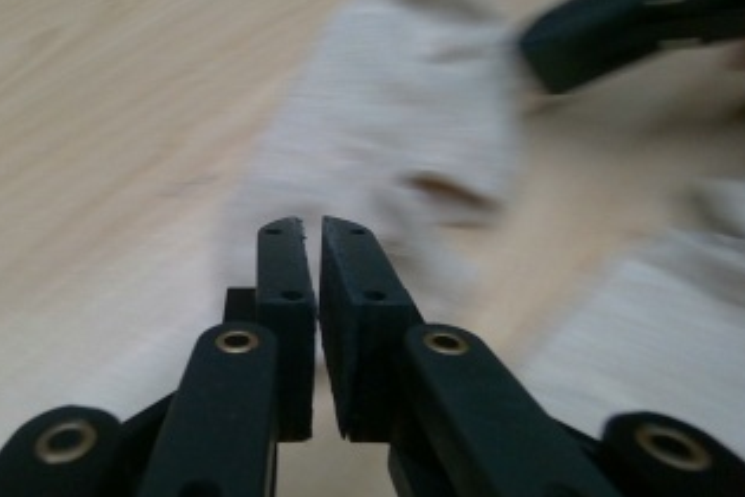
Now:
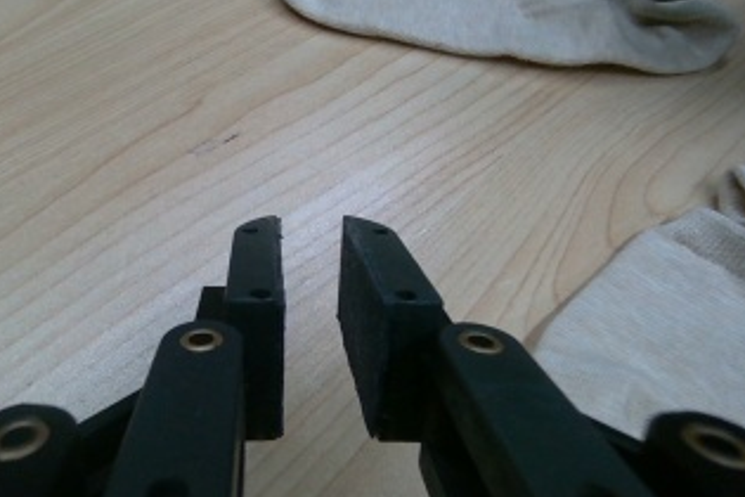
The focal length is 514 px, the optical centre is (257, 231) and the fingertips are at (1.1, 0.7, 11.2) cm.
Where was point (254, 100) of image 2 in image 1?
[228, 139]
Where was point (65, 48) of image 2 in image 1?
[48, 97]
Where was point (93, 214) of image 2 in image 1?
[78, 263]
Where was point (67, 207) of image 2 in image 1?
[53, 258]
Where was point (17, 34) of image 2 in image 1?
[4, 85]
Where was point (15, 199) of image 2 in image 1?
[3, 252]
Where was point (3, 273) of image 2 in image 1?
out of view
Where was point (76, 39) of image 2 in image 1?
[59, 86]
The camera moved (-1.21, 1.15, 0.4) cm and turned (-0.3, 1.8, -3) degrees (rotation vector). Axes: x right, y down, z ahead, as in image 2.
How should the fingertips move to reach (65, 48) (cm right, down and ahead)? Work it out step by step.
In image 1: (48, 97)
Lens distortion: small
Corrected for the turn = (48, 97) rotated by (0.3, -1.8, 3) degrees = (36, 81)
Parallax in y = 81 - 48 = 33 px
Pixels from centre = 81 - 231 = -150 px
Depth = (focal length × move down - pixels from centre × move ahead) / parallax = (514 × 1.15 - (-150) × 0.4) / 33 = (591.1 - (-60)) / 33 = 651.1 / 33 = 19.7 cm
Right of the camera = (x - centre x) × depth / focal length = (65 - 257) × 19.7 / 514 = -7.4 cm
Down from the camera = (y - centre y) × depth / focal length = (48 - 231) × 19.7 / 514 = -7.0 cm
Offset = (right, down, depth) - fingertips = (-7.4, -7.0, 19.7) - (1.1, 0.7, 11.2) = (-8.5, -7.7, 8.5) cm
Between the fingers? no
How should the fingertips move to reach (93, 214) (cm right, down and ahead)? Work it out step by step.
In image 1: (78, 263)
Lens distortion: small
Corrected for the turn = (78, 263) rotated by (0.3, -1.8, 3) degrees = (58, 251)
Parallax in y = 251 - 214 = 37 px
Pixels from centre = 251 - 231 = 20 px
Depth = (focal length × move down - pixels from centre × move ahead) / parallax = (514 × 1.15 - 20 × 0.4) / 37 = (591.1 - 8) / 37 = 583.1 / 37 = 15.8 cm
Right of the camera = (x - centre x) × depth / focal length = (93 - 257) × 15.8 / 514 = -5.0 cm
Down from the camera = (y - centre y) × depth / focal length = (214 - 231) × 15.8 / 514 = -0.5 cm
Offset = (right, down, depth) - fingertips = (-5.0, -0.5, 15.8) - (1.1, 0.7, 11.2) = (-6.1, -1.2, 4.6) cm
Between the fingers? no
